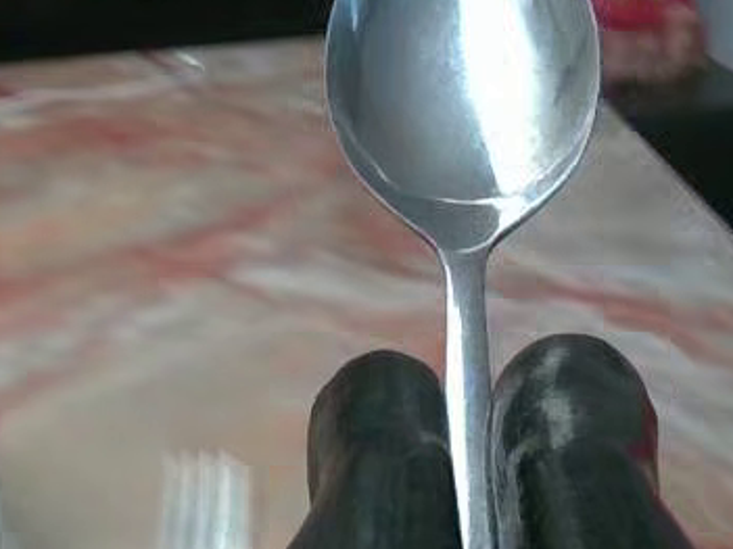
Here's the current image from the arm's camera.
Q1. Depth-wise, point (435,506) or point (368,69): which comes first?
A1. point (435,506)

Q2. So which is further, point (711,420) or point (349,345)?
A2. point (349,345)

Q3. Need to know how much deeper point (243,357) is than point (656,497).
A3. 0.238m

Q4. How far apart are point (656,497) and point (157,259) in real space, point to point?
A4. 0.337m

